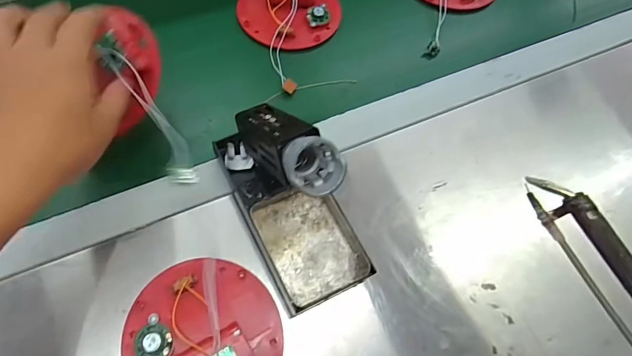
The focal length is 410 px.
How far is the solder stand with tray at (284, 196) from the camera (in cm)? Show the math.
Opposite edges: (256, 105), (342, 292)
Actual size: about 16.0 cm
Apparent size = sqrt((342 - 256)^2 + (292 - 105)^2) = 206 px
Distance from the camera = focal length * actual size / apparent size = 410 * 16.0 / 206 = 31.8 cm
